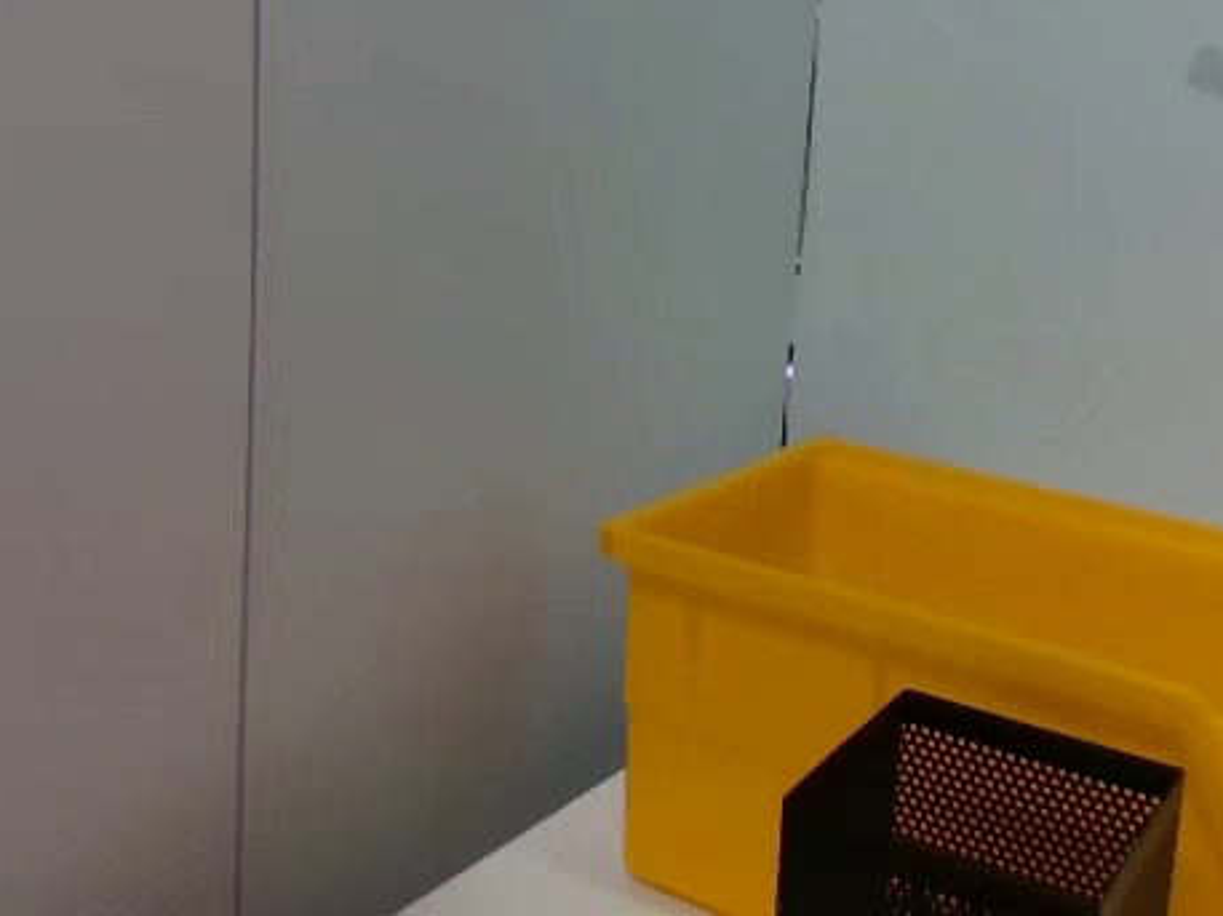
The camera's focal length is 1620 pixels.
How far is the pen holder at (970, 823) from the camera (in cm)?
36.6
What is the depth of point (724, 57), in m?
0.73
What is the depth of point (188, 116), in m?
0.45
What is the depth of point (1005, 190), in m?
0.80
